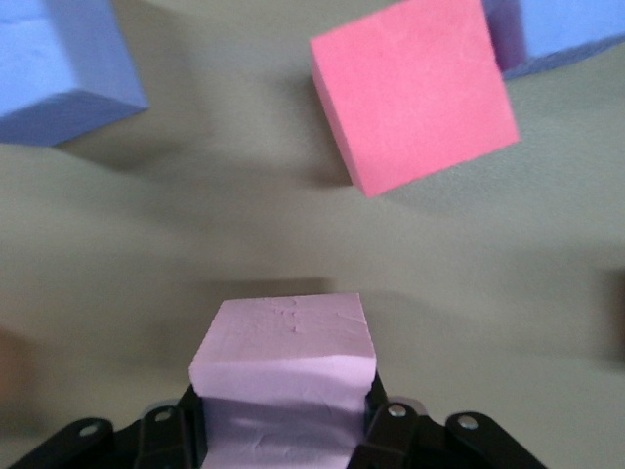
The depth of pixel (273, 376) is 5 inches.
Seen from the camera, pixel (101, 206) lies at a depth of 8 inches.
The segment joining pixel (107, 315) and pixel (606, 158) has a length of 11 inches.
